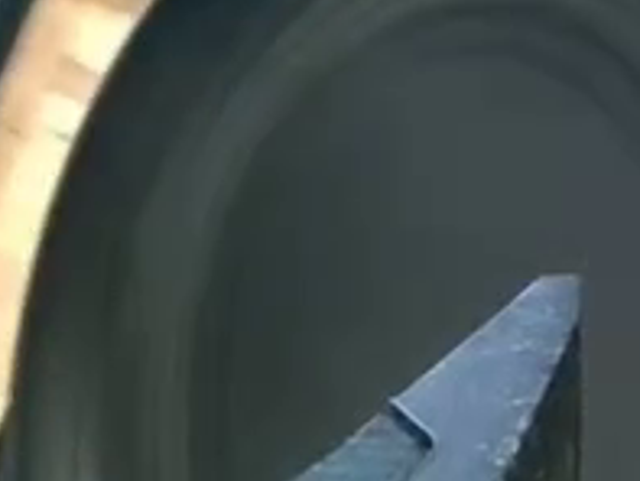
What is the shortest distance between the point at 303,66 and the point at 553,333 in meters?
0.153

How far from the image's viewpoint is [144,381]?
0.251 metres

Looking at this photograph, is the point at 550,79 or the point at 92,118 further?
the point at 92,118

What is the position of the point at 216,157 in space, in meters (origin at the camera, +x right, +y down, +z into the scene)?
(-0.021, -0.019, 0.247)

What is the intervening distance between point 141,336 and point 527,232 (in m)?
0.102

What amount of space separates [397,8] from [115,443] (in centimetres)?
11.1

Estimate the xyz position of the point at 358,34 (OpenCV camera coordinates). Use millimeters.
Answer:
(8, -42, 219)

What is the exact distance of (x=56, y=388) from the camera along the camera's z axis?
0.251 m

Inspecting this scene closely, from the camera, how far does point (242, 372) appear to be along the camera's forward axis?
24.0 centimetres

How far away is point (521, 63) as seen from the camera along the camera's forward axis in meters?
0.188

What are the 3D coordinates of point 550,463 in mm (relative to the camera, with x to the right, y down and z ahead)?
(17, 17, 79)

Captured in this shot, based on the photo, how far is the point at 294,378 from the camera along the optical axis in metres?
0.229

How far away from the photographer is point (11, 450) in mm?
249

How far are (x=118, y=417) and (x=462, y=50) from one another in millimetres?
112

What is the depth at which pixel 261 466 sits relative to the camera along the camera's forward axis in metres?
0.232

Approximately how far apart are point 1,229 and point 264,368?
0.468 meters

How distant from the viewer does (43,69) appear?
2.259 ft

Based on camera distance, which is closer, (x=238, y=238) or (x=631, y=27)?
(x=631, y=27)

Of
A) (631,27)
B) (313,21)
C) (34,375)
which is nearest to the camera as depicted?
(631,27)

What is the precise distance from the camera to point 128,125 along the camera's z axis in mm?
253

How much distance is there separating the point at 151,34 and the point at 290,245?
0.188 feet

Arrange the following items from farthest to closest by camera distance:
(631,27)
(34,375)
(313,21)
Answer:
(34,375) → (313,21) → (631,27)

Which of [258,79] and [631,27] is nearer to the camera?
[631,27]
